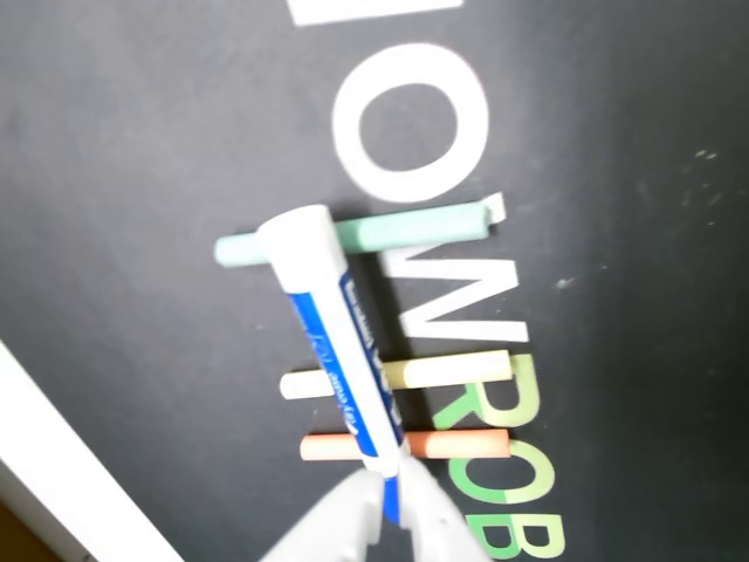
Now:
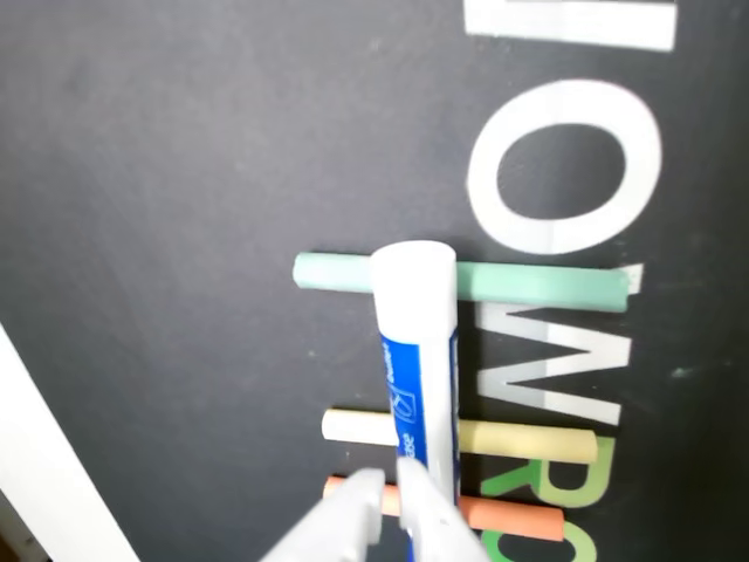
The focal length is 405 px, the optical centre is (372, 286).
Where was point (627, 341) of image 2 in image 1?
[511, 263]
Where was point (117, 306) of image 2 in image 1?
[93, 316]
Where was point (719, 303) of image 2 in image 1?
[576, 214]
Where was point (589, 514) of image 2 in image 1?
[533, 430]
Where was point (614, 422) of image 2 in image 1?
[525, 338]
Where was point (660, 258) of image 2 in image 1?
[512, 184]
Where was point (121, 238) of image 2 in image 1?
[81, 256]
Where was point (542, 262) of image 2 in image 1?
[417, 208]
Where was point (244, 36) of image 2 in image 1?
[129, 67]
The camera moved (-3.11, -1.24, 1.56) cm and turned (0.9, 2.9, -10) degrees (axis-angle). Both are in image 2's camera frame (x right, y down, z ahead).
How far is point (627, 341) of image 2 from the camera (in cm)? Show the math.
In image 1: (511, 263)
Lens distortion: small
Without the rotation = (511, 263) rotated by (-0.9, -2.9, 10) degrees = (490, 292)
Parallax in x = 490 - 627 = -137 px
Pixels from centre = 490 - 372 = 118 px
Depth = (focal length * move right - pixels from centre * move ahead) / parallax = (405 * (-3.11) - 118 * 1.56) / (-137) = (-1259.55 - 184.08) / (-137) = -1443.63 / (-137) = 10.5 cm
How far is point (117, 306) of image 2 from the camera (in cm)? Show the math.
In image 1: (93, 316)
Lens distortion: small
Without the rotation = (93, 316) rotated by (-0.9, -2.9, 10) degrees = (60, 271)
Parallax in x = 60 - 117 = -57 px
Pixels from centre = 60 - 372 = -312 px
Depth = (focal length * move right - pixels from centre * move ahead) / parallax = (405 * (-3.11) - (-312) * 1.56) / (-57) = (-1259.55 - (-486.72)) / (-57) = -772.83 / (-57) = 13.6 cm
